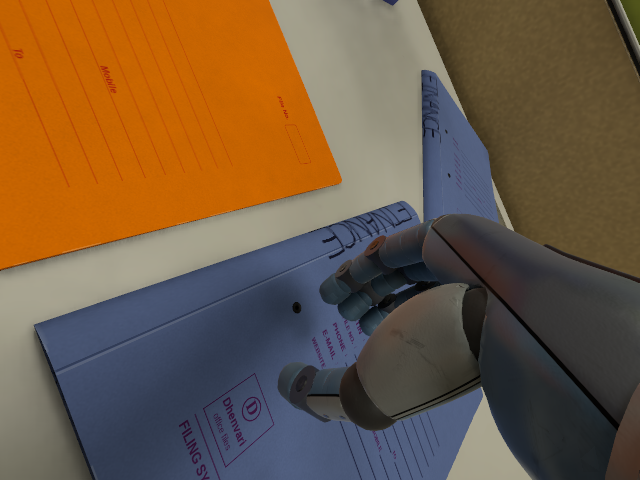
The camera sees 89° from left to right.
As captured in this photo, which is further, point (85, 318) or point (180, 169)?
point (180, 169)

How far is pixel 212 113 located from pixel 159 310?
0.13 metres

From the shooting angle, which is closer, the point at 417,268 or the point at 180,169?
the point at 417,268

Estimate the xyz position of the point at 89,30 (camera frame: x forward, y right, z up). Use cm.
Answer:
(17.0, -12.0, 10.9)

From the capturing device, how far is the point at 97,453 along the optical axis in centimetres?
12.1

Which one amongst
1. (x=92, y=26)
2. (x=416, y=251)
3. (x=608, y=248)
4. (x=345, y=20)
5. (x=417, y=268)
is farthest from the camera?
(x=608, y=248)

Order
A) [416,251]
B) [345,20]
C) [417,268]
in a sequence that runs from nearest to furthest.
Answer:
[416,251], [417,268], [345,20]

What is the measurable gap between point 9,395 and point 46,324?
0.03m

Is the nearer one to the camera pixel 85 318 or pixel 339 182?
pixel 85 318

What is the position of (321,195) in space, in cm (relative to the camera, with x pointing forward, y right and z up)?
(26.7, 0.1, 3.6)

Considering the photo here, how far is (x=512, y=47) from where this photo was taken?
57.7 centimetres

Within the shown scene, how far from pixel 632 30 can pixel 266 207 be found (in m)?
0.63

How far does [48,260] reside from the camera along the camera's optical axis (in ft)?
0.44

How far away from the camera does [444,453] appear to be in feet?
0.89

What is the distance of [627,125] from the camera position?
1.676 feet

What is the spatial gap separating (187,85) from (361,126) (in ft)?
0.62

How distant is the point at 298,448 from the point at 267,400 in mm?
33

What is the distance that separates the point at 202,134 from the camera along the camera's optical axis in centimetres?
20.2

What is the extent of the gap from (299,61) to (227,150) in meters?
0.14

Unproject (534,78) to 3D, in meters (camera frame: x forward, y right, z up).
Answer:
(0.569, 0.373, 0.281)

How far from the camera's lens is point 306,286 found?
8.37 inches

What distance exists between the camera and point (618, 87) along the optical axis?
507 millimetres

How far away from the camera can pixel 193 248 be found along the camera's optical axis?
0.18 metres
